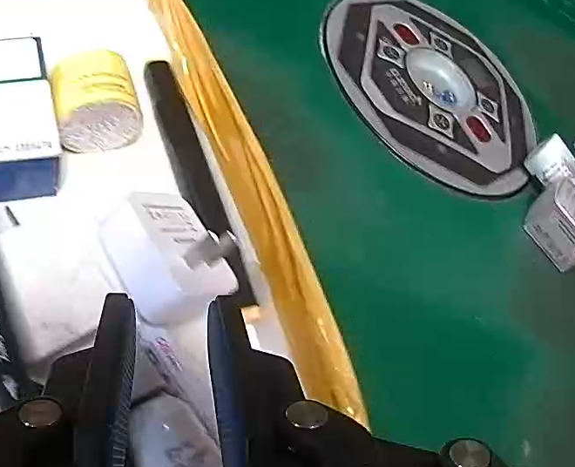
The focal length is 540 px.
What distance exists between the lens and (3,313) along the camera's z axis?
154 mm

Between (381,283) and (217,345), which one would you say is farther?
(381,283)

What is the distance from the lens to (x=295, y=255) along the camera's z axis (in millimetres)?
197

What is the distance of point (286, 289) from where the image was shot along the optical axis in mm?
205

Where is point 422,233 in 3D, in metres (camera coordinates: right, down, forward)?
(0.076, 0.001, 0.297)

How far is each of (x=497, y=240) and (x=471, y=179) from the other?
0.043 m

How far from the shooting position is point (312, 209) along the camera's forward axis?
0.273 metres

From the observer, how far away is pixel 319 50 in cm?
33.7

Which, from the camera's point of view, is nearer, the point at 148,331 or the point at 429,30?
the point at 148,331

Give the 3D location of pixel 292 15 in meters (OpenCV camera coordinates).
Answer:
(0.007, -0.147, 0.343)

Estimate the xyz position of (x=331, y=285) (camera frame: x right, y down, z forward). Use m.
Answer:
(0.022, 0.025, 0.258)

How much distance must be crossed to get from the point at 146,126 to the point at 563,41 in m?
0.499

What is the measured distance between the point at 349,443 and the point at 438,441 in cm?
19.1

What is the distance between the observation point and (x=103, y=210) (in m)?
0.223

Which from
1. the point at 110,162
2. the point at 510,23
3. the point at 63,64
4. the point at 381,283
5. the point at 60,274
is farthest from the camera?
the point at 510,23

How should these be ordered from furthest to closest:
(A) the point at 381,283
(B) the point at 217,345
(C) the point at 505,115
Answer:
(C) the point at 505,115
(A) the point at 381,283
(B) the point at 217,345

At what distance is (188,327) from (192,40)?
0.428ft

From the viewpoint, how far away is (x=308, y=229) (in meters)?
0.267

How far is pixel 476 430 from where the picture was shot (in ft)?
0.834

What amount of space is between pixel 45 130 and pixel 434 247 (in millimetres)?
212

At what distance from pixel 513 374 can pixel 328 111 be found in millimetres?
188

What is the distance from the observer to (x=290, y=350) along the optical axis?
0.206 meters

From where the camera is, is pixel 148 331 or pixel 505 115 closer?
pixel 148 331
